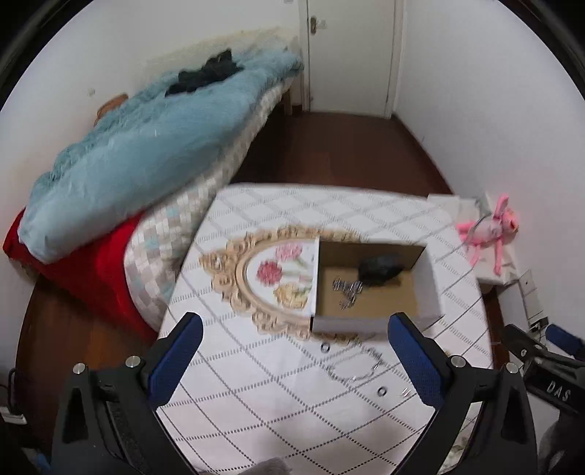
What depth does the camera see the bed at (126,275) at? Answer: 351 mm
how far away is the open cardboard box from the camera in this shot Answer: 332 mm
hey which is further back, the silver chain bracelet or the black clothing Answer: the black clothing
